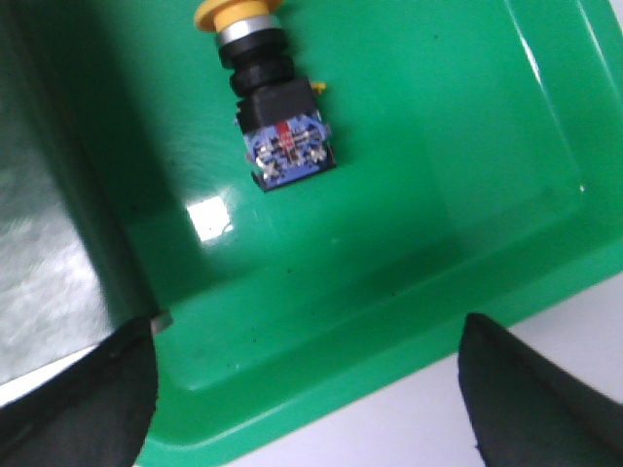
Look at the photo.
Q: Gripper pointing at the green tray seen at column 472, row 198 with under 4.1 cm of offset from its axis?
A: No.
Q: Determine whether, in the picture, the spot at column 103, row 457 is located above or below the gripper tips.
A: Below.
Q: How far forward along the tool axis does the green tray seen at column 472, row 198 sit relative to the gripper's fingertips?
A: ~130 mm.
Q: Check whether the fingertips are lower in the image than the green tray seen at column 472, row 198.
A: Yes.
